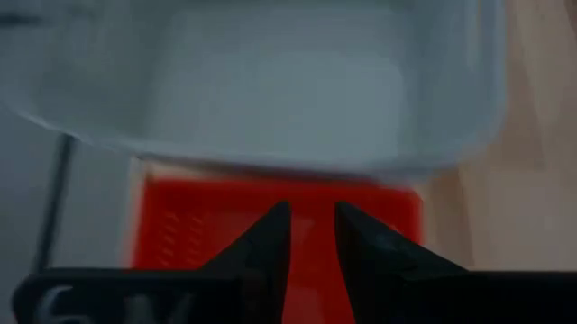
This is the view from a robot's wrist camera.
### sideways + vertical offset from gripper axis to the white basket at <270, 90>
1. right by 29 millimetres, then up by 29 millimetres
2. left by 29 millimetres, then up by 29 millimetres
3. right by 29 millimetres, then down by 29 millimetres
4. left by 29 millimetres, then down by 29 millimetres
2

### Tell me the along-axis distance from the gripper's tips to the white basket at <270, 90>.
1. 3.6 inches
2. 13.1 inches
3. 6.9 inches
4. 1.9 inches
3

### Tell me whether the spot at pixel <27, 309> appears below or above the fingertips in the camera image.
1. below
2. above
1

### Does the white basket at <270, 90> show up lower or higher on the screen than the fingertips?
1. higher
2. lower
1

